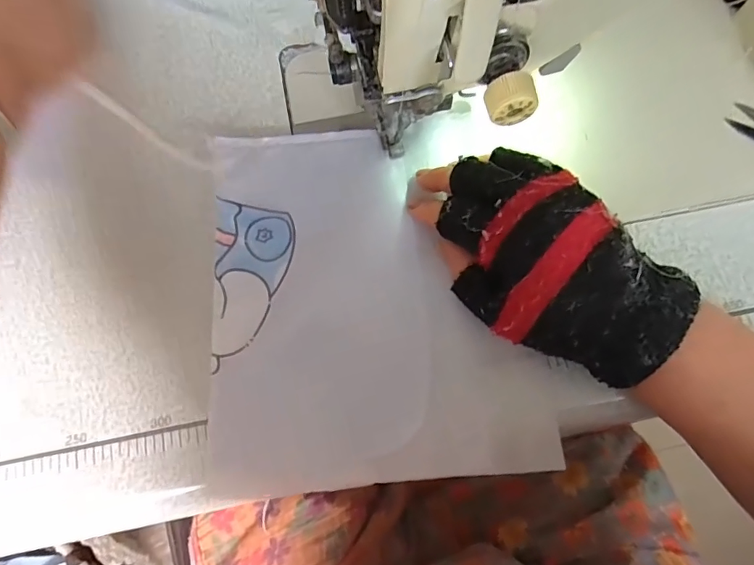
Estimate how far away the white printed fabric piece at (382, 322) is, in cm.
27.5
